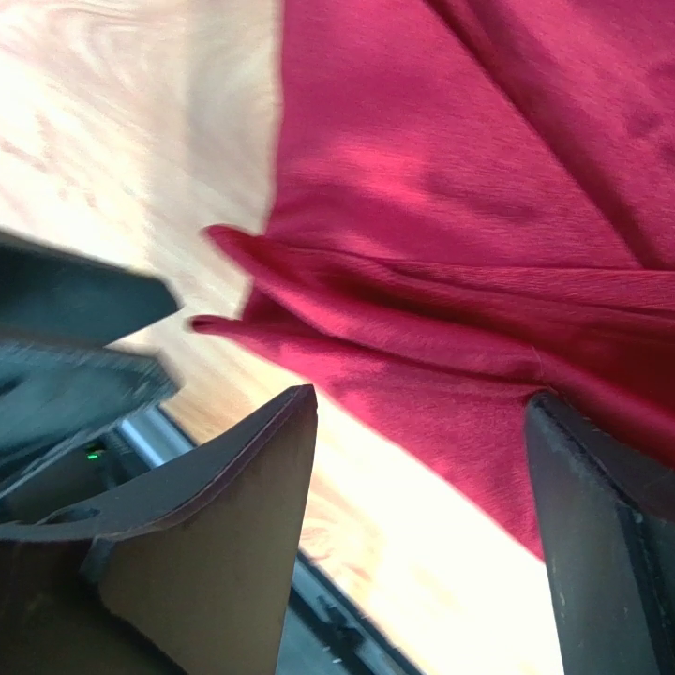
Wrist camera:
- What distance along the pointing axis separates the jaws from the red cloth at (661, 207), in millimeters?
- Close to 18 mm.
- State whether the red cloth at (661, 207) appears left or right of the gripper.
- Should be right.
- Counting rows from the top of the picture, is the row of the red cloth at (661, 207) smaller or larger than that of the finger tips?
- The row number is smaller for the red cloth at (661, 207).
